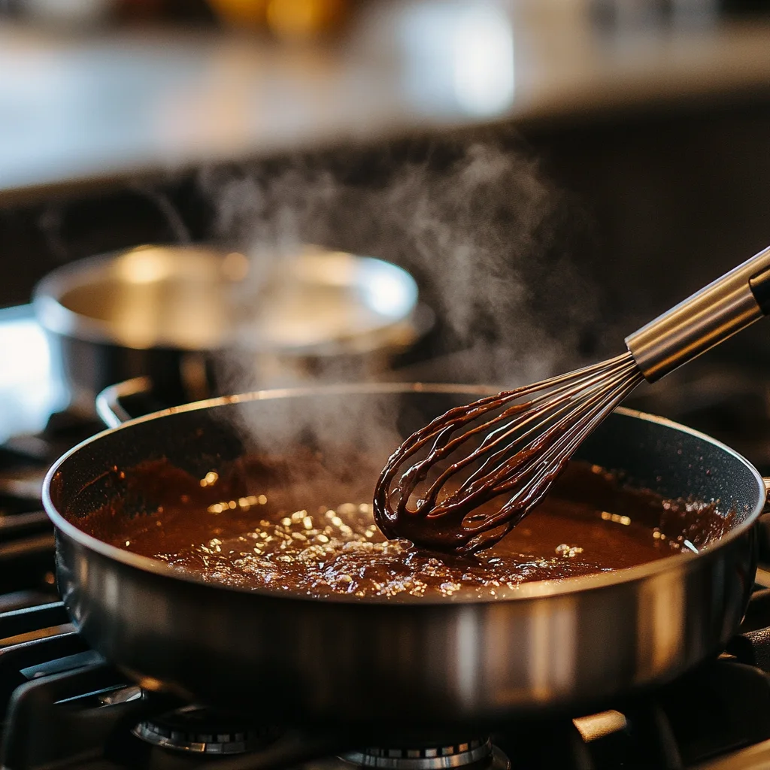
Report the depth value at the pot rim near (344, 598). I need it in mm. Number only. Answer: 635
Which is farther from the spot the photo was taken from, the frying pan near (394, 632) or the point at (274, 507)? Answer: point at (274, 507)
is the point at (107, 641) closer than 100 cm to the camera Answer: yes
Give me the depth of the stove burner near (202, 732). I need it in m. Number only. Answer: 0.692
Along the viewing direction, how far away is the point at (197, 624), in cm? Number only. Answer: 65.0
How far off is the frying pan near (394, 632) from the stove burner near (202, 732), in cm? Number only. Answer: 10.6
